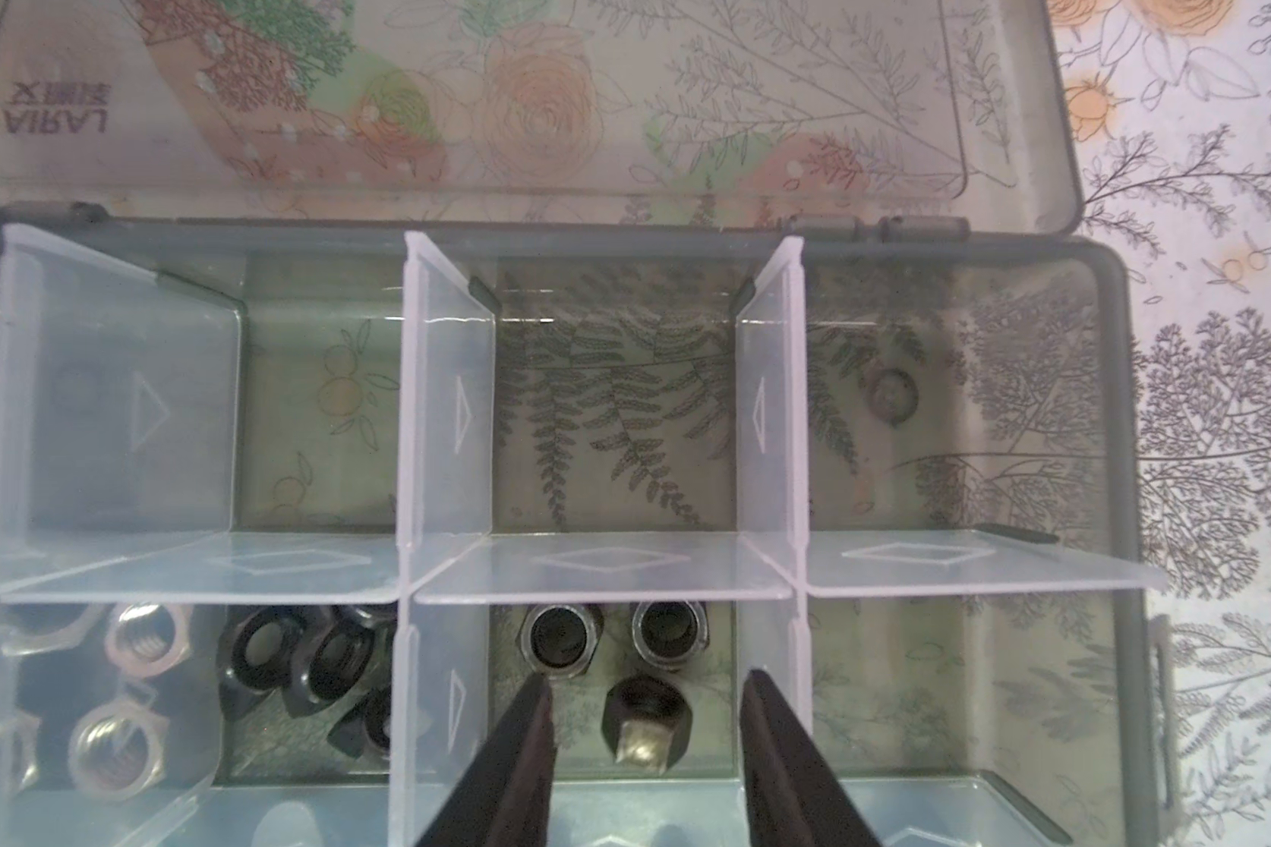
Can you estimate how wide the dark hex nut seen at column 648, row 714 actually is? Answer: Close to 24 millimetres.
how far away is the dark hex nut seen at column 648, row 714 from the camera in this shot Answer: About 137 millimetres from the camera.
